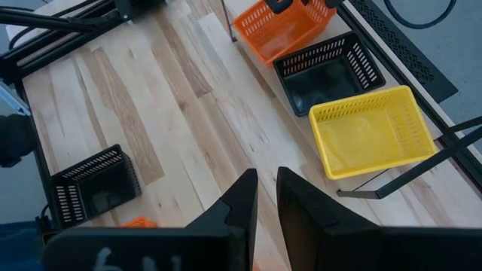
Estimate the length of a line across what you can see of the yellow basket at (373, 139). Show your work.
Physical size: about 15.8 cm
Edges: (316, 145), (423, 120)
Size in the image = sqrt((423 - 316)^2 + (145 - 120)^2) = 110 px
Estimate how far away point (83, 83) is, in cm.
58.3
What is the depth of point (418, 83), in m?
0.469
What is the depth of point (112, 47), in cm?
59.9
